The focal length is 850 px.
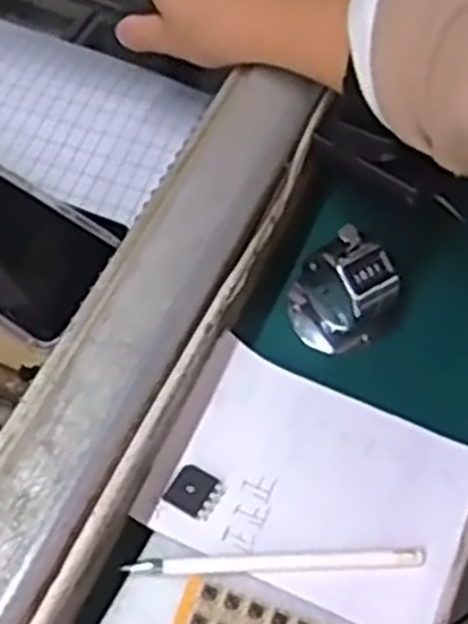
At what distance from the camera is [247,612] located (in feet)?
1.199

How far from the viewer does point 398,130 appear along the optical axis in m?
0.409

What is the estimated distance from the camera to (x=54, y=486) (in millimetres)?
334

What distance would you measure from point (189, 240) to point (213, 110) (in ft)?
0.352

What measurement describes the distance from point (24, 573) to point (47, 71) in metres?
0.415

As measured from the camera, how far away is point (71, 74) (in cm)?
62.4

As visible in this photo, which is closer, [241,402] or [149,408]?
[149,408]

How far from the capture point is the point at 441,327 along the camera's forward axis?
453 millimetres

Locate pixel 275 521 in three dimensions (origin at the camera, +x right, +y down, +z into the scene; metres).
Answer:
(0.019, 0.098, 0.392)

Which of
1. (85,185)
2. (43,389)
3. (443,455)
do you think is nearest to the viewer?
(43,389)

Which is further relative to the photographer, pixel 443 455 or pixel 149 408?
pixel 443 455

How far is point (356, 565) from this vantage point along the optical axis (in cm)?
38.2

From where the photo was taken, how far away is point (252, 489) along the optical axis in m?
0.398

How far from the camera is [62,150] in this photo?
1.906 ft

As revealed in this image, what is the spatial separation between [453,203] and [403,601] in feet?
0.626

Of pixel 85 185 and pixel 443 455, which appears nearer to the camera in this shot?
pixel 443 455

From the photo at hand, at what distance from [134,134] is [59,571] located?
0.344 meters

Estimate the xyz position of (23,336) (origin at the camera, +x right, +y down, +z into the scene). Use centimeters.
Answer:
(-12.0, 1.5, 47.7)

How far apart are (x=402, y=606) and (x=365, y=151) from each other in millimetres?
217

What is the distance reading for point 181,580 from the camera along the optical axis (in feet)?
1.208

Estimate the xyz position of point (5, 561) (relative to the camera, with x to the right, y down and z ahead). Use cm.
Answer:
(-8.9, 9.6, 31.6)

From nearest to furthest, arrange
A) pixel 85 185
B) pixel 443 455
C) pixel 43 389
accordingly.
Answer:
1. pixel 43 389
2. pixel 443 455
3. pixel 85 185

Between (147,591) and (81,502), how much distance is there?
0.060 m
